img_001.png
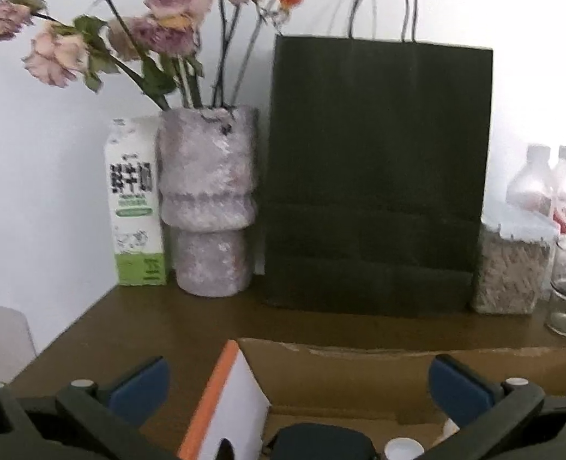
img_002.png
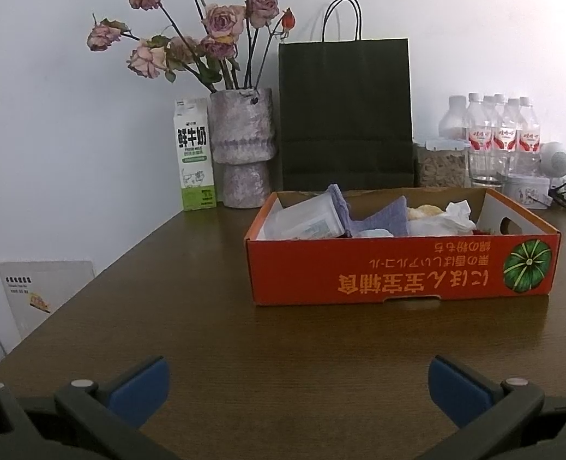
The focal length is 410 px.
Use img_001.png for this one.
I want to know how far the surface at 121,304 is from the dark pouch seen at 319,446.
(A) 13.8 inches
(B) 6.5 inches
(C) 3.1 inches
A
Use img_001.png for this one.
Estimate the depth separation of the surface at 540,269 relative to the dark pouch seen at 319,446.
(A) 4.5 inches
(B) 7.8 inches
B
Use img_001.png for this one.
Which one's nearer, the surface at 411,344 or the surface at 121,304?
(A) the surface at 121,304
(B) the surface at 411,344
B
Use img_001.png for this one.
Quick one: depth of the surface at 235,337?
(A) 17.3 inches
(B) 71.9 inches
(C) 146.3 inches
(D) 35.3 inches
A
